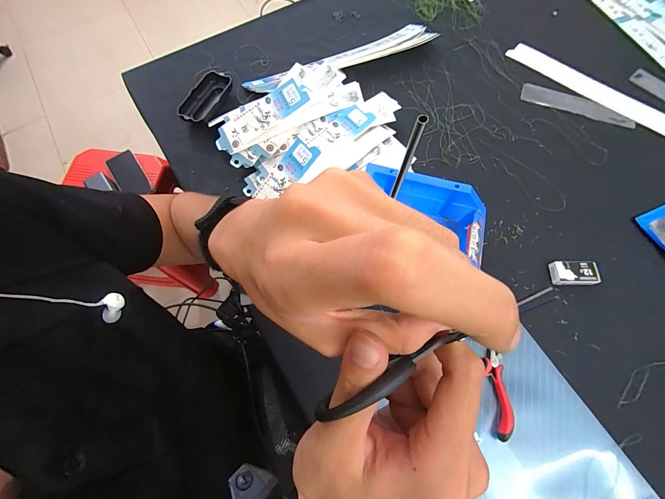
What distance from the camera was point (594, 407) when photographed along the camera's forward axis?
1.286 feet

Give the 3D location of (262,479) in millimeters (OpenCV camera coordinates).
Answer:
(-48, 157, 206)

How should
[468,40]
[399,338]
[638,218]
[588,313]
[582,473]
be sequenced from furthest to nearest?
[468,40], [638,218], [588,313], [582,473], [399,338]

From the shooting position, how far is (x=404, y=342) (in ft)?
0.429

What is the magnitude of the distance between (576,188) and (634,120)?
0.741ft

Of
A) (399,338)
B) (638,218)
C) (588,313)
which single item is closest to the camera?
(399,338)

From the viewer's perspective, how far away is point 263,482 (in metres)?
0.205

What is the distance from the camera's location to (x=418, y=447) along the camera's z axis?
0.131 metres

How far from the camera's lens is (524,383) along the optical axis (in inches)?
15.82

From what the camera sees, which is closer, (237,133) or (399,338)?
(399,338)

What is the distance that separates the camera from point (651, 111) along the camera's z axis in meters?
0.572

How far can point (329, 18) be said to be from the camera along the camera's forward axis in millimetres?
666

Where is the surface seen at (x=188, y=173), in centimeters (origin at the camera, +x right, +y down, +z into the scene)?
(-25.1, -13.3, 52.4)

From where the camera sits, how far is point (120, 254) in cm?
28.5

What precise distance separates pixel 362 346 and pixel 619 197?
61.1 cm

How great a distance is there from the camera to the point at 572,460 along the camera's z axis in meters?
0.371

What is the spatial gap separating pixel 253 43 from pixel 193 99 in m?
0.196

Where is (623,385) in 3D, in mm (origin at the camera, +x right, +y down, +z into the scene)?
(386, 181, 398)

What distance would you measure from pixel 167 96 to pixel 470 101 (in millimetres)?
580

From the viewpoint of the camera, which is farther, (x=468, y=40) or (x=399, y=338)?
(x=468, y=40)

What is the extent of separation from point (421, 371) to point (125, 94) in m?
2.488

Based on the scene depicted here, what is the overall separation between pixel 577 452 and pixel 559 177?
0.408 meters

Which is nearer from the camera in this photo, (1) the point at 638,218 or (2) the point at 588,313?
(2) the point at 588,313
